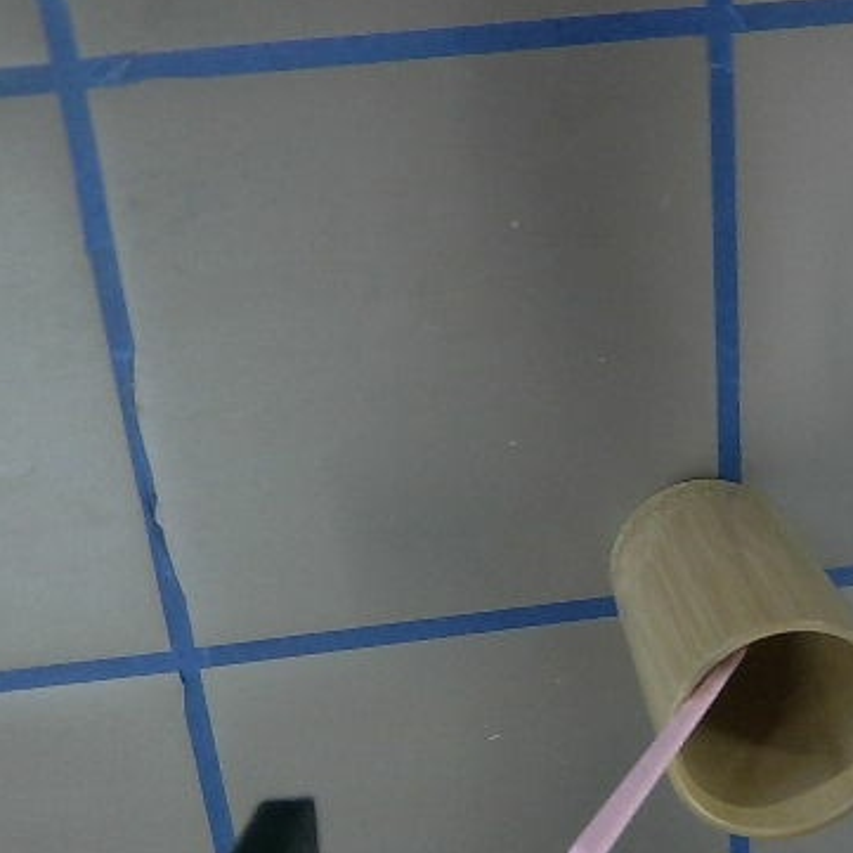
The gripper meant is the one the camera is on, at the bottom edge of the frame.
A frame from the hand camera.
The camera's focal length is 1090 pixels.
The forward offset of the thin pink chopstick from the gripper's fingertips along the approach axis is 16.2 cm.
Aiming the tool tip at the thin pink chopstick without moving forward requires 0.1 cm to the left and 7.9 cm down.
